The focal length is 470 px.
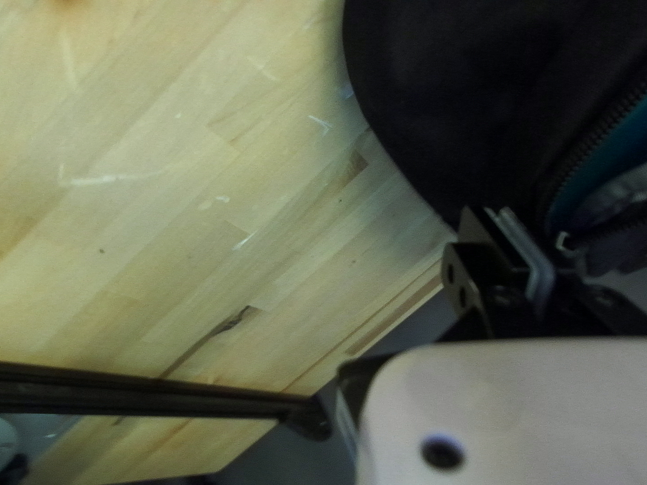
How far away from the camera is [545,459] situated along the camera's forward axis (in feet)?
0.219

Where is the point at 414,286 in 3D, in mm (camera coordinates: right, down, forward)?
(95, 46, 497)

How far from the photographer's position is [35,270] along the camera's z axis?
0.231 meters

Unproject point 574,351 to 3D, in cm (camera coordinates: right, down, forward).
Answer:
(4.7, 2.0, 9.0)

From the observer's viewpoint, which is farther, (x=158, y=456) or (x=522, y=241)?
(x=158, y=456)

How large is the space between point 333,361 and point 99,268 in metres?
0.327

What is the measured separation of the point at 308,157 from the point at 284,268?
0.329 feet

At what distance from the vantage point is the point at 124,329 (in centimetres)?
29.9

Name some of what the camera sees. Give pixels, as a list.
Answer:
- black toothed zip (639, 94)

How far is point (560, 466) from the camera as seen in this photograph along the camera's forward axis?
65 millimetres

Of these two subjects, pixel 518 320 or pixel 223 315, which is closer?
pixel 518 320

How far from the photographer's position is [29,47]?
0.533ft

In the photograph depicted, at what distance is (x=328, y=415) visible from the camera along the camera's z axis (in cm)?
58.8

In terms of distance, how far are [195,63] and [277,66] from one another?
0.041 m

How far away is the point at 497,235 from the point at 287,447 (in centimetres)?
65.9

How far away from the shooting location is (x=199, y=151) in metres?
0.233

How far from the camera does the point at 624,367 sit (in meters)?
0.085
